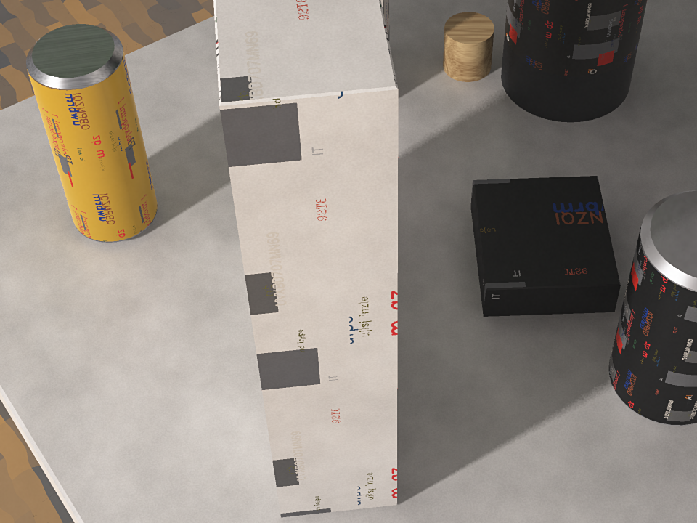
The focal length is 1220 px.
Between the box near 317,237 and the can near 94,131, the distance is 25.7 centimeters.
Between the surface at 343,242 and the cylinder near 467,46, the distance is 38.1 centimeters.
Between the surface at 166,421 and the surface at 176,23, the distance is 148.0 centimeters.
